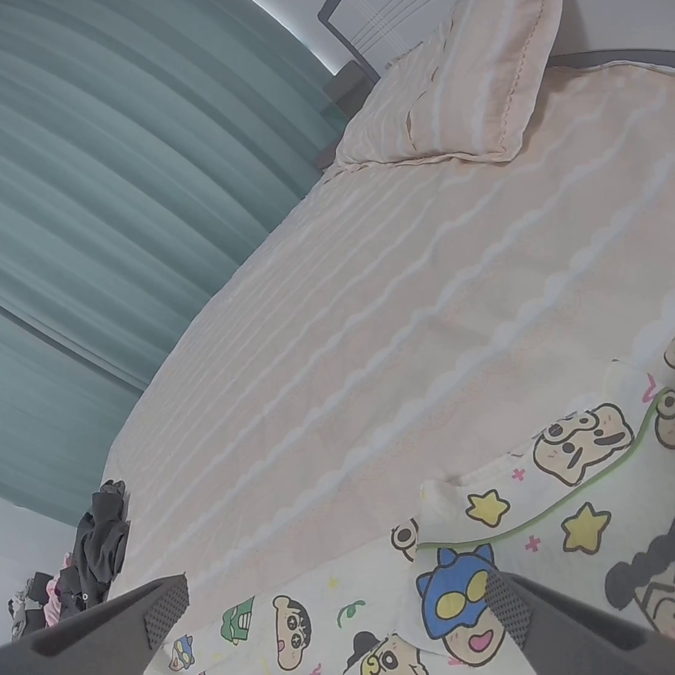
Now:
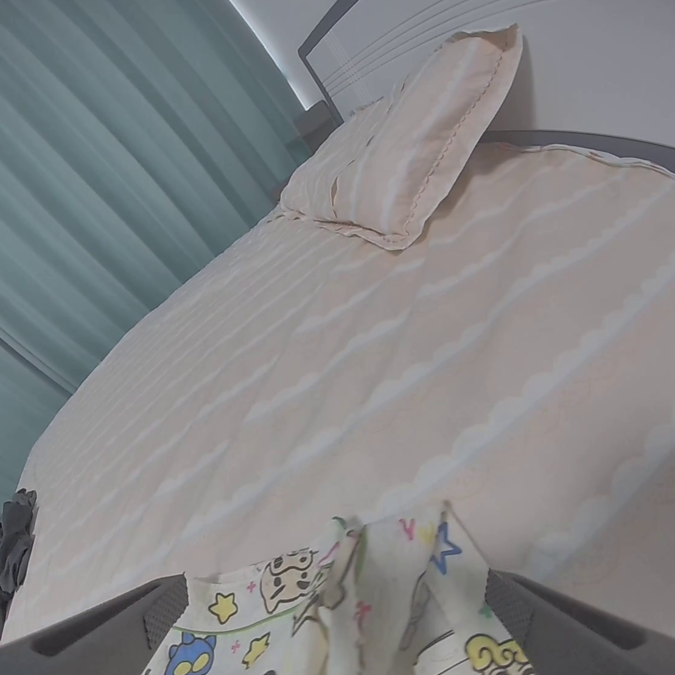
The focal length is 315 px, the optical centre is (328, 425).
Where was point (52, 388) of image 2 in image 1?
[124, 388]
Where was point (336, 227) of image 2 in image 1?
[418, 160]
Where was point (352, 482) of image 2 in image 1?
[571, 349]
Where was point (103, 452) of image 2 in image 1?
[201, 420]
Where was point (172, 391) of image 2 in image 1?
[277, 339]
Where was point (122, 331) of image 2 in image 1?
[188, 318]
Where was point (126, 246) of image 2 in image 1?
[179, 237]
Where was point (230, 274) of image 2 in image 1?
[303, 233]
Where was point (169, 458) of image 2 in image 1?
[298, 395]
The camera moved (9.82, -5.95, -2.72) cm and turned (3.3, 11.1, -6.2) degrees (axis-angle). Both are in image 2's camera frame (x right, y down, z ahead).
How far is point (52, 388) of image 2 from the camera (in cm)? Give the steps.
Match in image 1: (124, 388)
Lens distortion: too large to triangulate
Depth ≈ 133.9 cm
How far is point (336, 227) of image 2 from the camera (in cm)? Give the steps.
Match in image 1: (418, 160)
Lens distortion: too large to triangulate
Depth ≈ 50.3 cm
